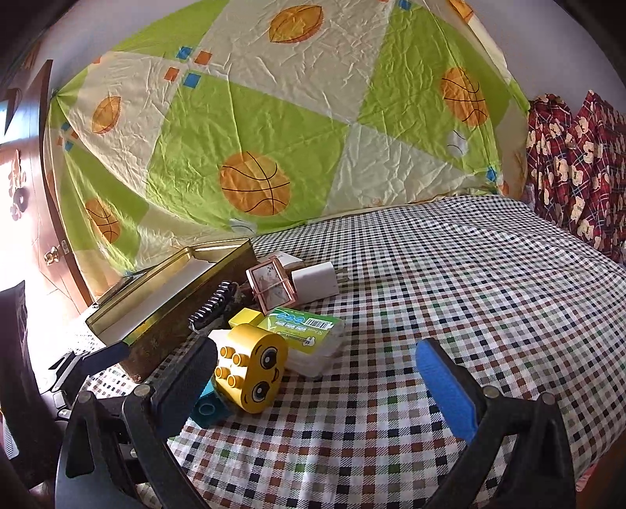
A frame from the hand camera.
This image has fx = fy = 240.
**Depth comparison between the point at <292, 362> and the point at <149, 366>: which is farther?
A: the point at <149, 366>
B: the point at <292, 362>**
A

**Depth check: which is nearer the camera, the point at <274, 394> or the point at <239, 115>?
A: the point at <274, 394>
B: the point at <239, 115>**
A

**Guess how far the point at <429, 183> is from the lens.
A: 482 mm
B: 316 mm**
A

**Kindly provide the distance between the point at <429, 183> and the point at <436, 170>.
A: 36 mm
B: 17 mm**
A

